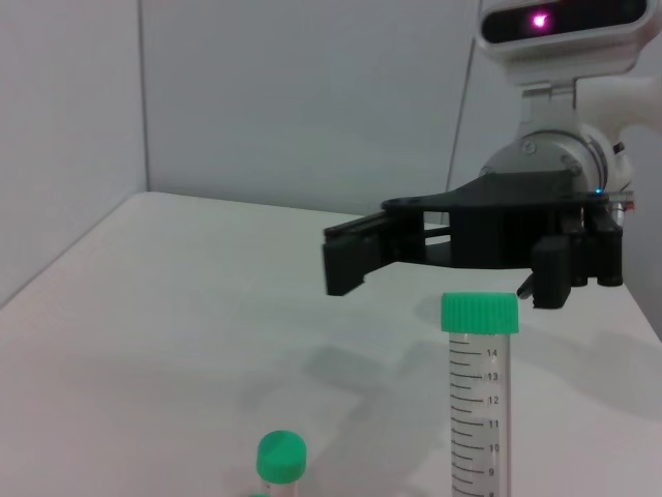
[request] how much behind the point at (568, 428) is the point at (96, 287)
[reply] About 4.6 in
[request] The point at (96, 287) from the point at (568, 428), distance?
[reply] About 16.4 in
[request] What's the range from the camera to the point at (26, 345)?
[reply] About 19.6 in
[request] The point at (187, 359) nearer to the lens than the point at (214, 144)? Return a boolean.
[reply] True
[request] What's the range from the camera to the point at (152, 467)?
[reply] About 15.7 in
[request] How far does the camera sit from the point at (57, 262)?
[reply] About 24.3 in
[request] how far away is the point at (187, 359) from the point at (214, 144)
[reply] About 14.0 in
